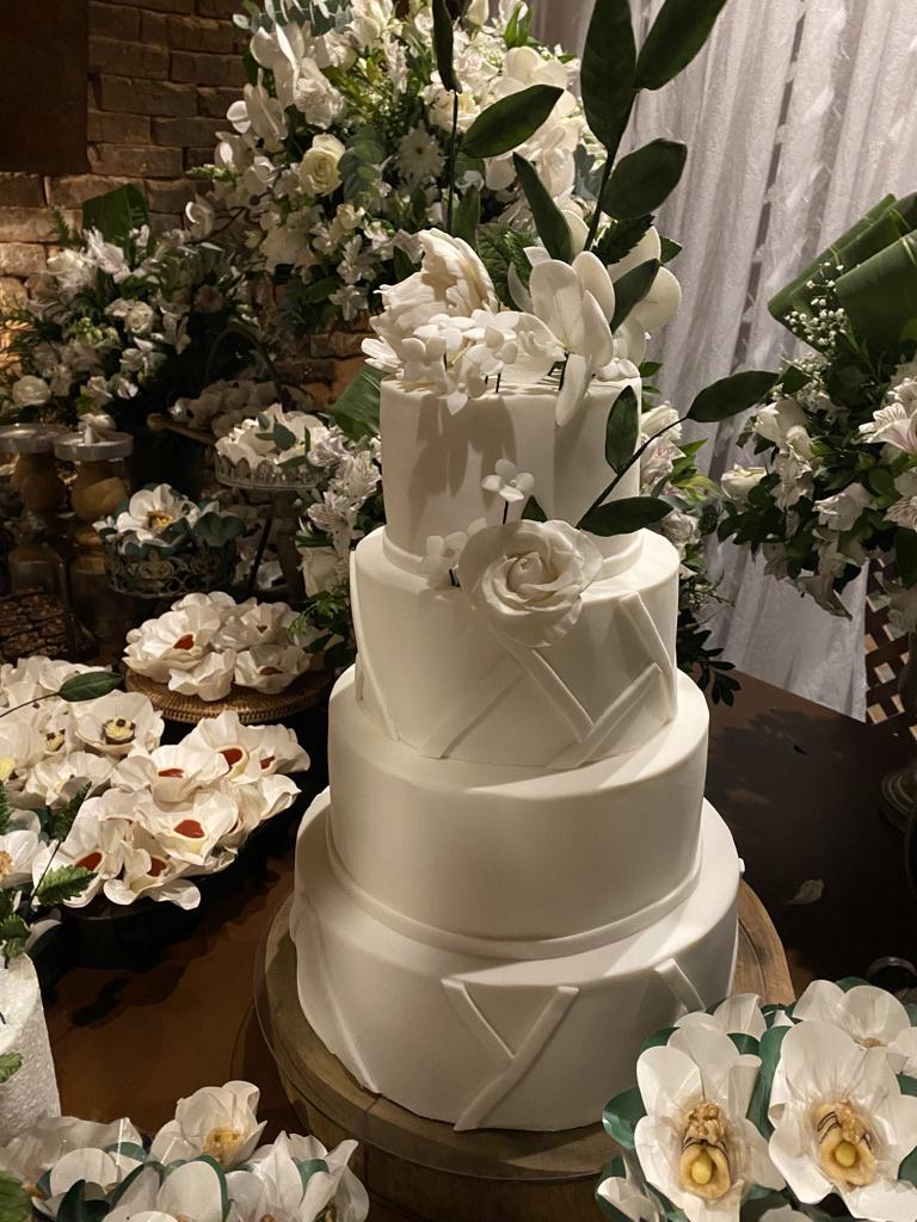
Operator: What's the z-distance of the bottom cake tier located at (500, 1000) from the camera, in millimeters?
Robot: about 973 mm
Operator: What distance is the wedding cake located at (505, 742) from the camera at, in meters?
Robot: about 0.978 m
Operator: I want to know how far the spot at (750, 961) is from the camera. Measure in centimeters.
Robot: about 116.2 cm
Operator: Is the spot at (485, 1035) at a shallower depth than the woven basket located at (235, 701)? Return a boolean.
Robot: true
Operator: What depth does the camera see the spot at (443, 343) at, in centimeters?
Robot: about 85.8 cm
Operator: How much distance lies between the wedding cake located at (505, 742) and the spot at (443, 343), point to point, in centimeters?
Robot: about 28.7 cm
